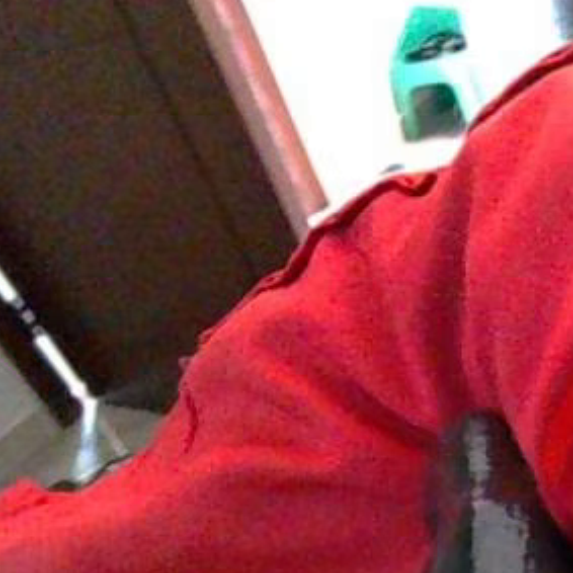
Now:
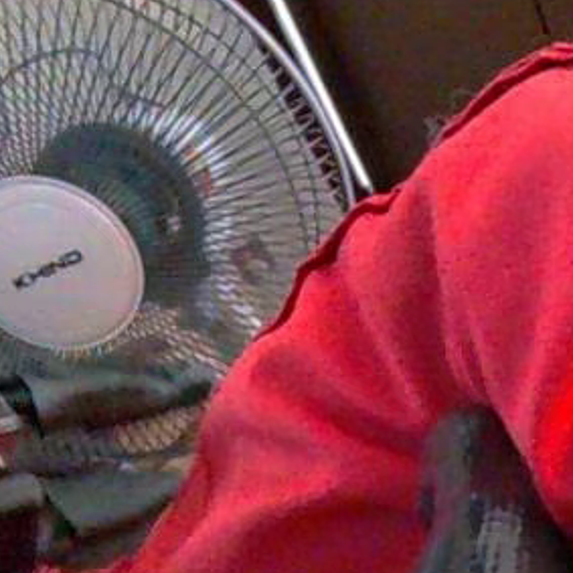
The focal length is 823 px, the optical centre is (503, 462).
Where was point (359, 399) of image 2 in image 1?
moved
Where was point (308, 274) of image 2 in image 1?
on the gripper
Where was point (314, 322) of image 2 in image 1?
moved
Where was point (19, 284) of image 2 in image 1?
out of view
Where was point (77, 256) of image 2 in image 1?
out of view
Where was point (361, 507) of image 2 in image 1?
moved
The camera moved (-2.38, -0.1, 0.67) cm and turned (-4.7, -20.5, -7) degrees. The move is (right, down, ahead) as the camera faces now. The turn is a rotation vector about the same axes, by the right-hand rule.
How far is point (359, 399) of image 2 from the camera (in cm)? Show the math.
In image 1: it moved, so can't triangulate
Depth ≈ 11.2 cm
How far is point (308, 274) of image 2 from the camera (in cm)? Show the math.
In image 1: it moves with the camera, so can't triangulate
Depth ≈ 11.9 cm
